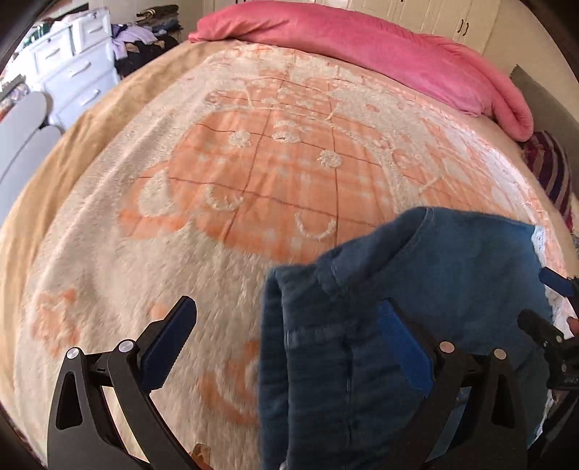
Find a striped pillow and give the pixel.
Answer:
(550, 166)

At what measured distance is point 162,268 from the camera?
13.0 centimetres

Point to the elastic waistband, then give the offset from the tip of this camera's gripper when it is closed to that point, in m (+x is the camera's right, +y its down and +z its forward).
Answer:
(274, 343), offset (-0.007, 0.025, -0.013)

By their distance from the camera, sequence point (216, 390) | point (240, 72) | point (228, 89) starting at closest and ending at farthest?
1. point (216, 390)
2. point (228, 89)
3. point (240, 72)

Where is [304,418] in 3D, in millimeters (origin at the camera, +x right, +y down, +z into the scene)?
(9, 95, 89)

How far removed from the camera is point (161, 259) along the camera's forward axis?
133mm

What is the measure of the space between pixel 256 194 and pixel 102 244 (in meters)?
0.132

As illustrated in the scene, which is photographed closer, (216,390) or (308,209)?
(216,390)

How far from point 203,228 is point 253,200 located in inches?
1.69

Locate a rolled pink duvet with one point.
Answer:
(362,39)

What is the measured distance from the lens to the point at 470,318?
118 mm

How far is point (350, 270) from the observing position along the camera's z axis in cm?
12.2

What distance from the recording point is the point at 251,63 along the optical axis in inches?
12.47

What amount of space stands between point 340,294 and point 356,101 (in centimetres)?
30.7

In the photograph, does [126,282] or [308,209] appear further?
[308,209]

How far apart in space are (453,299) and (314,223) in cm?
12.3

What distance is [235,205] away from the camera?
16.0cm

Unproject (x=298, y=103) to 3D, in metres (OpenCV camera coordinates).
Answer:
(0.014, -0.177, 0.253)

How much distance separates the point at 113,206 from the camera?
14.3cm

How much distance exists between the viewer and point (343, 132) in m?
0.232
